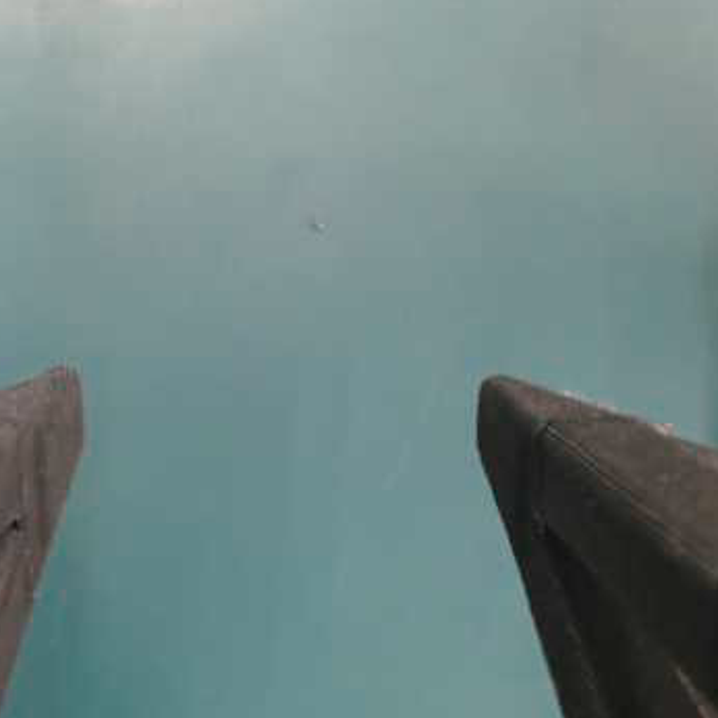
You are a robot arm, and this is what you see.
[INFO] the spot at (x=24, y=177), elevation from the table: 0.0 inches.
